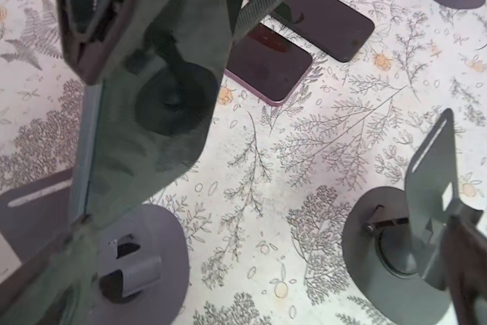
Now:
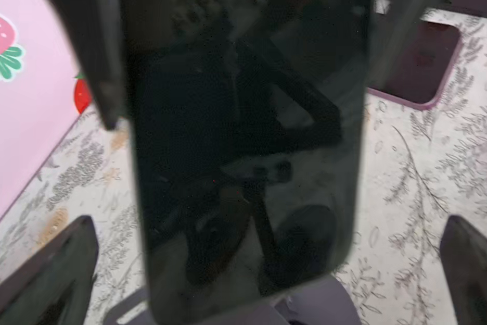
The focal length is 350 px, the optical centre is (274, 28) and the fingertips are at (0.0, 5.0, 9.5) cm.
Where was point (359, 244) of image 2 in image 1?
[199, 191]
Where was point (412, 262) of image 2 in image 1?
[236, 209]
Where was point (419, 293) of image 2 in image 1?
[236, 230]
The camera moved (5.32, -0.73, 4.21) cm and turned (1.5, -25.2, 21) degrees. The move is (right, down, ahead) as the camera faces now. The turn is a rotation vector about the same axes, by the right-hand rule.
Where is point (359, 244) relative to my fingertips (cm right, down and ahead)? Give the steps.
In image 1: (199, 191)
Lens distortion: small, but non-square pixels can throw off triangulation
Estimated depth ≈ 21.4 cm
Right of the camera ≈ 5.2 cm
Down from the camera ≈ 12.3 cm
Offset = (right, down, depth) - fingertips = (5.2, 12.3, 21.4) - (0.0, 5.0, 9.5) = (5.2, 7.3, 11.9) cm
Between the fingers? no
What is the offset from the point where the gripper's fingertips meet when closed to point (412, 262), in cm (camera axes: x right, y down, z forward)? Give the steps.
In image 1: (236, 209)
Lens distortion: small, but non-square pixels can throw off triangulation
Estimated depth ≈ 19.6 cm
Right of the camera ≈ 7.8 cm
Down from the camera ≈ 12.2 cm
Offset = (right, down, depth) - fingertips = (7.8, 12.2, 19.6) - (0.0, 5.0, 9.5) = (7.8, 7.2, 10.1) cm
Between the fingers? no
